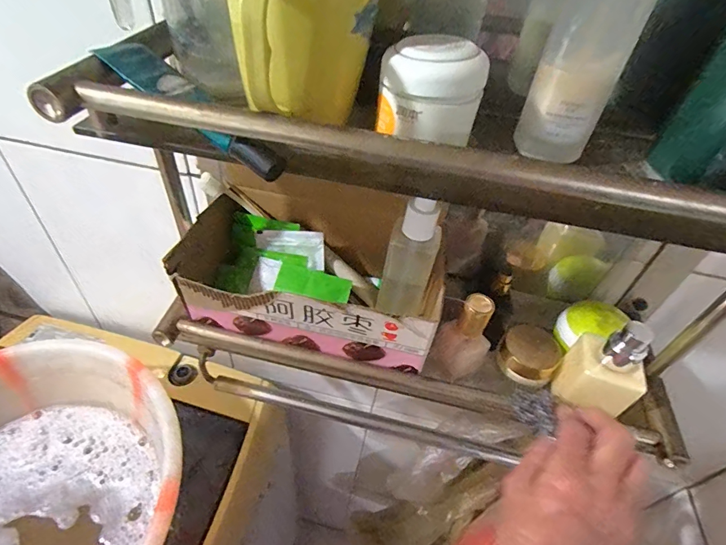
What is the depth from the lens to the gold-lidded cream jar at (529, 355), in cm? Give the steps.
Edge pixels: (501, 339), (556, 370)
Actual span across the view ≈ 6.1 cm
Apparent span = √((556 − 501)² + (370 − 339)²) = 63 px
Focal length ≈ 410 px
Depth = focal length × actual span ÷ apparent span = 410 × 6.1 ÷ 63 = 39.7 cm
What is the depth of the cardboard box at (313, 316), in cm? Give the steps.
Edge pixels: (170, 250), (432, 343)
Actual span across the view ≈ 26.9 cm
Apparent span = √((432 − 170)² + (343 − 250)²) = 278 px
Depth = focal length × actual span ÷ apparent span = 410 × 26.9 ÷ 278 = 39.7 cm
